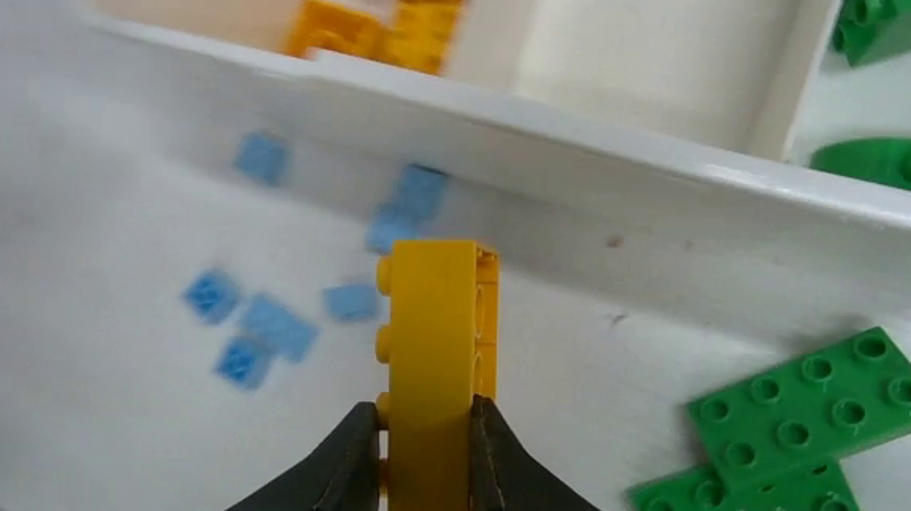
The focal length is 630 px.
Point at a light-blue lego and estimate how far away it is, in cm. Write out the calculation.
Position in the image: (272, 324)
Edge pixels: (265, 348), (289, 311)
Size in the image = sqrt((289 - 265)**2 + (348 - 311)**2) = 44 px
Physical size ~ 1.8 cm
Distance from the camera = focal length * physical size / size in the image = 630 * 1.8 / 44 = 25.8 cm
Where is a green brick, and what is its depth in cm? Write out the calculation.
Position in the image: (846, 399)
Edge pixels: (798, 358), (836, 459)
Size in the image = sqrt((836 - 798)**2 + (459 - 358)**2) = 108 px
Physical size ~ 3.2 cm
Distance from the camera = focal length * physical size / size in the image = 630 * 3.2 / 108 = 18.7 cm
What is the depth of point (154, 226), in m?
0.264
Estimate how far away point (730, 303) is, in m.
0.209
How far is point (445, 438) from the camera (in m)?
0.134
